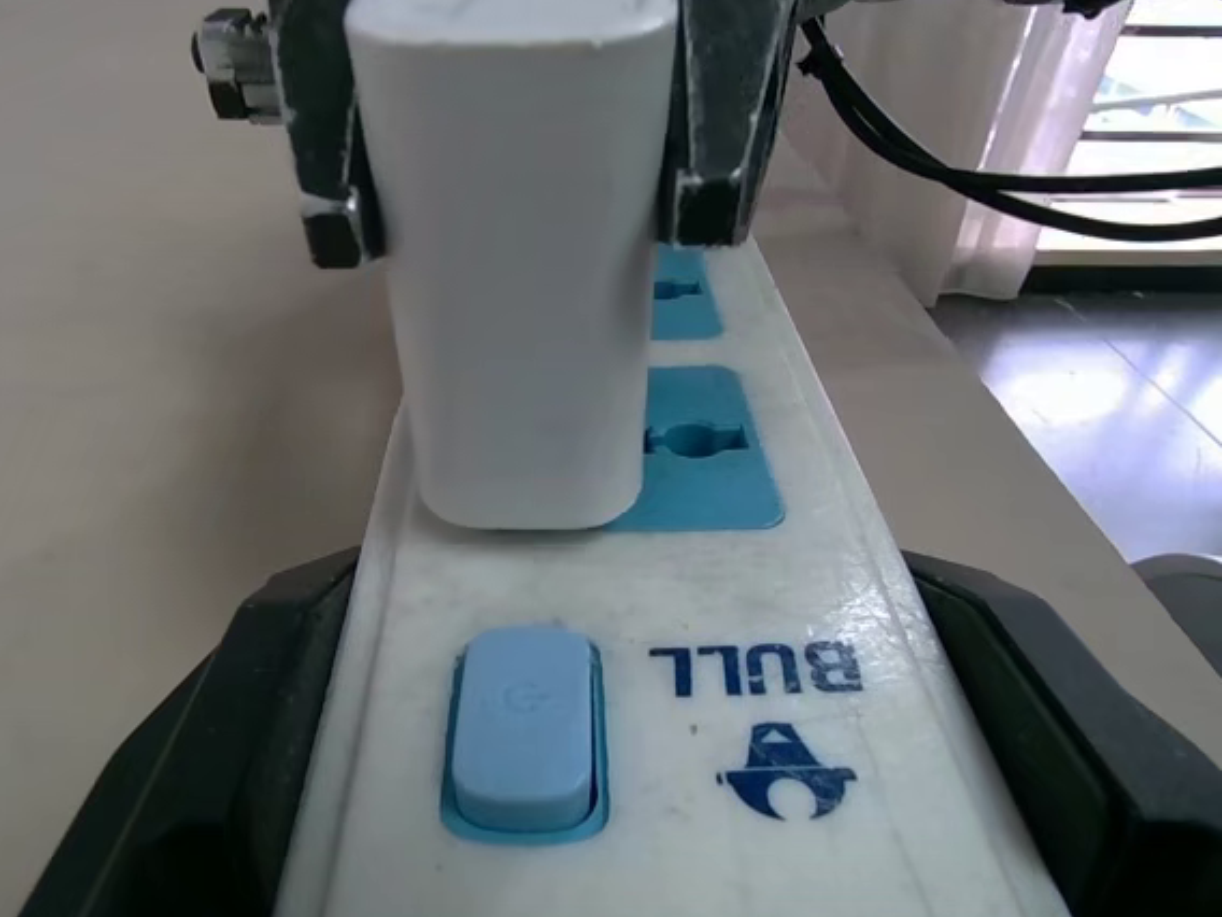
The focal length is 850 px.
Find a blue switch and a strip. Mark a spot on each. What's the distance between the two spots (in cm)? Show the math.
Blue switch: pixel (523, 728), depth ≈ 6.9 cm
Strip: pixel (751, 707), depth ≈ 7.3 cm
Offset in the image plane ≈ 2.0 cm
Depth offset = 7.3 - 6.9 = 0.4 cm
Total distance = sqrt(offset in the image plane^2 + depth offset^2) = sqrt(2.0^2 + 0.4^2) = 2.0 cm
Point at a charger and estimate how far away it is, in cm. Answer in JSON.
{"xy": [510, 276], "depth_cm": 7.0}
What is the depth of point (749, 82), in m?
0.066
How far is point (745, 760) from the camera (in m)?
0.070
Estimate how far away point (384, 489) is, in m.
0.098
